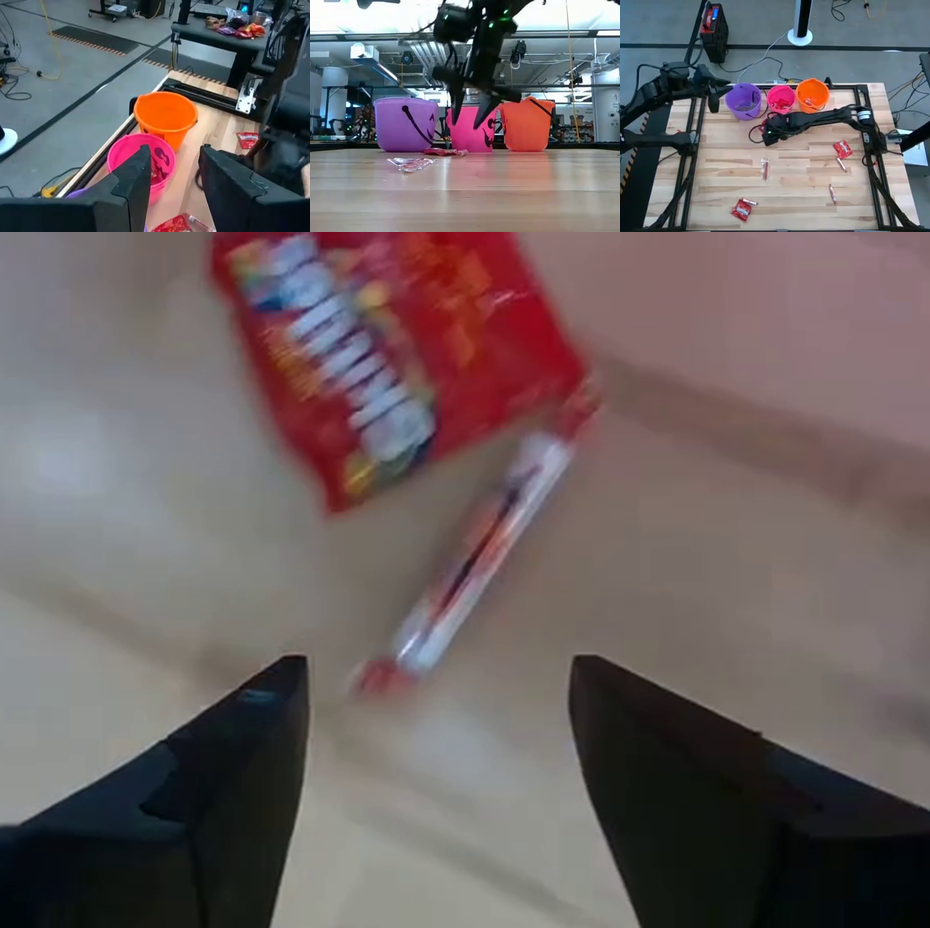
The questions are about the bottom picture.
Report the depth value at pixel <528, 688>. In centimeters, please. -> 17.3 centimeters.
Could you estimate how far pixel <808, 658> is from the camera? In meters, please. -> 0.168 meters.
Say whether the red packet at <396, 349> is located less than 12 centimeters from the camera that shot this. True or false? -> False.
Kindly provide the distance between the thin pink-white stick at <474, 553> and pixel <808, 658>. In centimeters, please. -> 8.3 centimeters.
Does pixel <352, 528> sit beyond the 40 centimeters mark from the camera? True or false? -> False.
